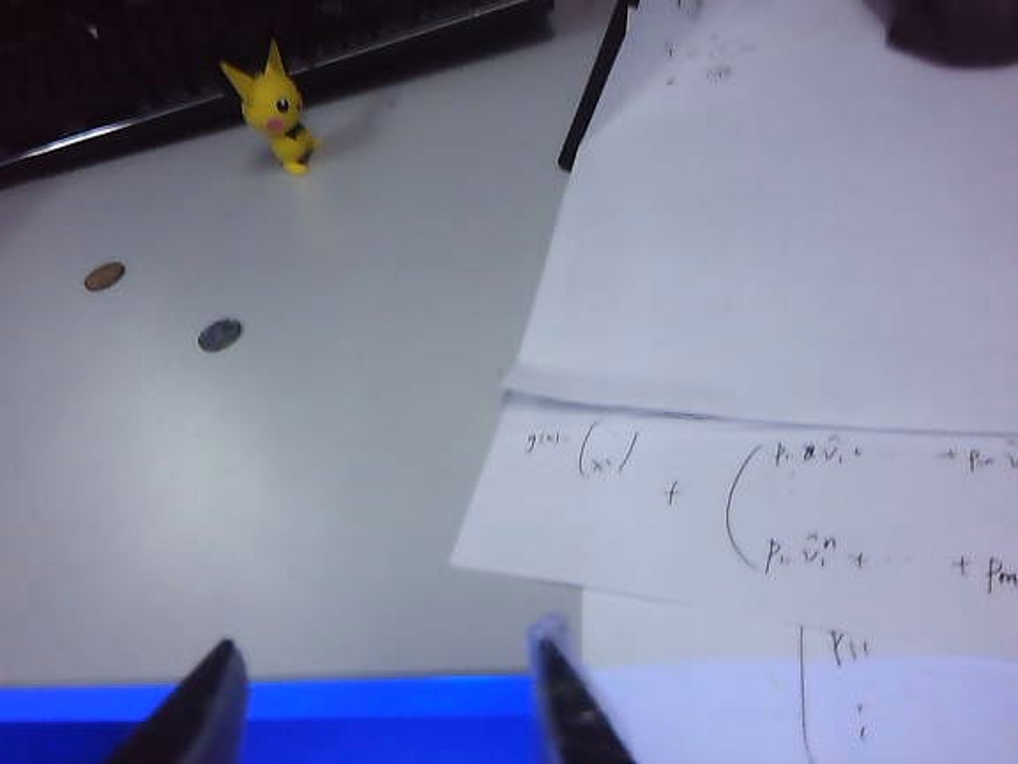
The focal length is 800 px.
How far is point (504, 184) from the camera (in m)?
0.370
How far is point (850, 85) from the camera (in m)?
0.351
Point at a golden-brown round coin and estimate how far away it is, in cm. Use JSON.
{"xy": [106, 278], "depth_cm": 39.9}
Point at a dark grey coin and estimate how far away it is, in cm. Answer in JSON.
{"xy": [221, 333], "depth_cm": 34.2}
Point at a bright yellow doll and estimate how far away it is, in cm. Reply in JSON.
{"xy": [278, 114], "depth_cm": 40.6}
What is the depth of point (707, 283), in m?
0.287
